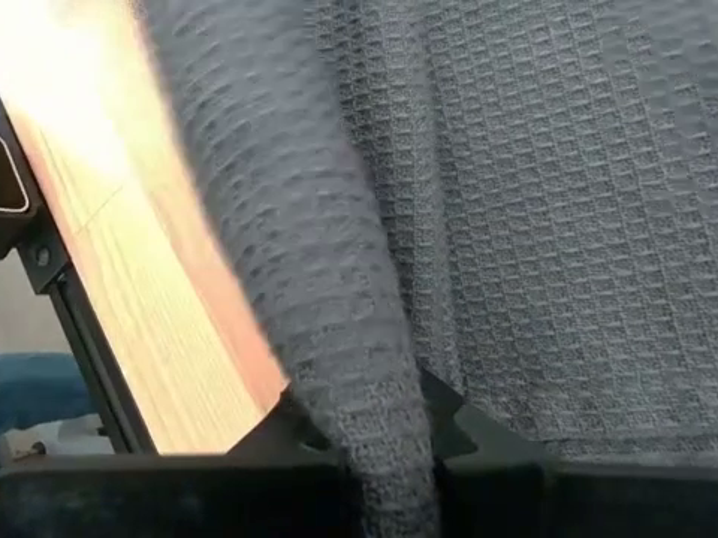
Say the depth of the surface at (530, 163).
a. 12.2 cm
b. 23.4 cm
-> a
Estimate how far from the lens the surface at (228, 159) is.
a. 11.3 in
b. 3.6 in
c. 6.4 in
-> b
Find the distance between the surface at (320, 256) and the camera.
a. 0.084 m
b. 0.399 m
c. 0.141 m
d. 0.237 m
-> a
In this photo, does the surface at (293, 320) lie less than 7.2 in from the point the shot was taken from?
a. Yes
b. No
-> a
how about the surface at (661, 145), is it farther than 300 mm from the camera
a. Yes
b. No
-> b
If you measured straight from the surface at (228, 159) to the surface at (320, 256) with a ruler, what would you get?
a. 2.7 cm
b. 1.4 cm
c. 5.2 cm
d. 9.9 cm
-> a
